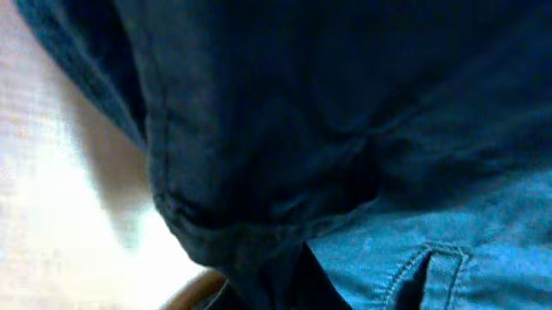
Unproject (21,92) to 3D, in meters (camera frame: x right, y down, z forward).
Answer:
(-0.057, -0.014, 0.062)

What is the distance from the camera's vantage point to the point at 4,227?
7.5 centimetres

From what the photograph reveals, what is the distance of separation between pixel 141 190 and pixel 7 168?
0.101 feet

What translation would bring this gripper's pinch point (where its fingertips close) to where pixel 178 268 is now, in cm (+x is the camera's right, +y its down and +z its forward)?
(-3.3, 0.5, 0.0)

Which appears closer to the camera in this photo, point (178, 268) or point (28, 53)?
point (28, 53)

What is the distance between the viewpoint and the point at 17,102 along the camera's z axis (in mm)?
63

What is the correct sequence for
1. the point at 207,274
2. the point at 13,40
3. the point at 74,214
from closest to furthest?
the point at 13,40 < the point at 74,214 < the point at 207,274

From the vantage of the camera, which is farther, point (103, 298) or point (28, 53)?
point (103, 298)

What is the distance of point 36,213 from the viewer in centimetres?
7.5

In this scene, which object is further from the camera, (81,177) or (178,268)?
(178,268)

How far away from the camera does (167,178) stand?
81 mm

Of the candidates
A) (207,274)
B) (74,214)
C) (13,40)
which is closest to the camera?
(13,40)

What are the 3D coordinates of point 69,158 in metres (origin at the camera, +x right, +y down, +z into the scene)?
(-0.053, 0.001, 0.071)

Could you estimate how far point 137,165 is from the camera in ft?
0.25

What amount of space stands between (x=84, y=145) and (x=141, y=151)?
0.043ft

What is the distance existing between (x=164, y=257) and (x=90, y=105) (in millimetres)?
53

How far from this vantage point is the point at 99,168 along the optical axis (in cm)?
7.4

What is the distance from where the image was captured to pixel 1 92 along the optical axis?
0.06m

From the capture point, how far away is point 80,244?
0.271ft

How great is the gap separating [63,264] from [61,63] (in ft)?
0.20

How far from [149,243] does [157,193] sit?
0.064ft

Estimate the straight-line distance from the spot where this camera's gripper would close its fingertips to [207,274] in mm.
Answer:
26

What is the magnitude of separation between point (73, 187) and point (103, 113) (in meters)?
0.02

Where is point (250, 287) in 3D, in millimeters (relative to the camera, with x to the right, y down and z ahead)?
(-6, 30, 63)

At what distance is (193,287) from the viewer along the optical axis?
10.1cm
